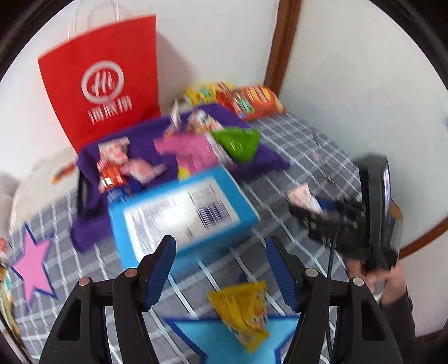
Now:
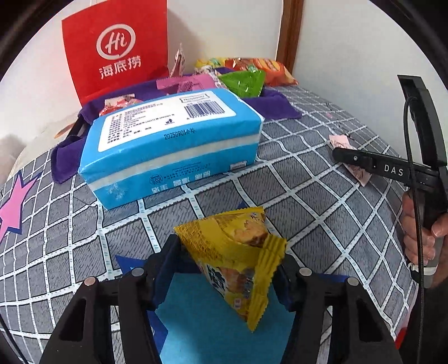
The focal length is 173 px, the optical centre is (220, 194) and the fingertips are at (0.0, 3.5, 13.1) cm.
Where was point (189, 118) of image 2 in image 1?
[204, 229]
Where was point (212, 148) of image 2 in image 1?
[221, 243]
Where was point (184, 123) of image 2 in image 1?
[201, 235]
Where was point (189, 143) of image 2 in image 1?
[206, 247]
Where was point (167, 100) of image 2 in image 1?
[178, 196]
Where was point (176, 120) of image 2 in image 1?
[194, 232]
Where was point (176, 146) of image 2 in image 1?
[197, 250]
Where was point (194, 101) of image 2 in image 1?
[203, 199]
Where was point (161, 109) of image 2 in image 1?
[176, 211]
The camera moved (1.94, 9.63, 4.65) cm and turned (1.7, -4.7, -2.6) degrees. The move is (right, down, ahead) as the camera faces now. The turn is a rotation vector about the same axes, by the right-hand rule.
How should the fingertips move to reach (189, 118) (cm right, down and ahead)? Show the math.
Same point in image 1: (204, 229)
Lens distortion: small
With the camera's turn undone = (204, 229) rotated by (-1.7, 4.7, 2.6) degrees = (216, 234)
Shift in y = 234 - 118 = 116 px
Pixels from centre = 234 - 194 = 40 px
Depth = (focal length * move down - pixels from centre * move ahead) / shift = (173 * 9.63 - 40 * 4.65) / 116 = (1665.99 - 186) / 116 = 1479.99 / 116 = 12.8 cm
Right of the camera ~ -2.5 cm
Down from the camera ~ -6.1 cm
Offset = (right, down, depth) - fingertips = (-2.5, -6.1, 12.8) - (0.0, 3.5, 13.1) = (-2.5, -9.6, -0.3) cm
Between the fingers? no
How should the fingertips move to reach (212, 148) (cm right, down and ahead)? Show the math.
Same point in image 1: (221, 243)
Lens distortion: small
With the camera's turn undone = (221, 243) rotated by (-1.7, 4.7, 2.6) degrees = (233, 249)
Shift in y = 249 - 148 = 101 px
Pixels from centre = 249 - 194 = 55 px
Depth = (focal length * move down - pixels from centre * move ahead) / shift = (173 * 9.63 - 55 * 4.65) / 101 = (1665.99 - 255.75) / 101 = 1410.24 / 101 = 14.0 cm
Right of the camera = (x - centre x) * depth / focal length = (212 - 220) * 14.0 / 173 = -0.6 cm
Down from the camera = (y - centre y) * depth / focal length = (148 - 194) * 14.0 / 173 = -3.7 cm
Offset = (right, down, depth) - fingertips = (-0.6, -3.7, 14.0) - (0.0, 3.5, 13.1) = (-0.6, -7.2, 0.9) cm
Between the fingers? no
